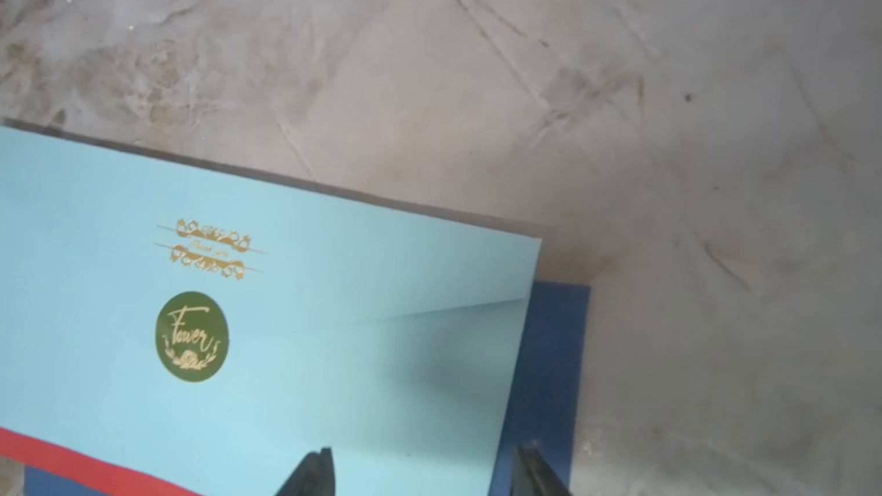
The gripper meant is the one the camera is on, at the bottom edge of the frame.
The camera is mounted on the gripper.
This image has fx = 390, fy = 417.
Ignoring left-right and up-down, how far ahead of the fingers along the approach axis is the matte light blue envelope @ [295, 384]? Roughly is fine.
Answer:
The matte light blue envelope @ [295, 384] is 38 millimeters ahead.
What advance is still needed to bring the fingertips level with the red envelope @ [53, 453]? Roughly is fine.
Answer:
Approximately 40 millimeters.
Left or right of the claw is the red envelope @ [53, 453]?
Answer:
Left, no doubt.
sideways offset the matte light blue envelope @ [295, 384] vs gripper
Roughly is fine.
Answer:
45 millimeters to the left.
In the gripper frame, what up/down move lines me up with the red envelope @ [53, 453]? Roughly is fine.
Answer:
The gripper's vertical error to the red envelope @ [53, 453], expressed in its own frame, is 49 millimeters down.
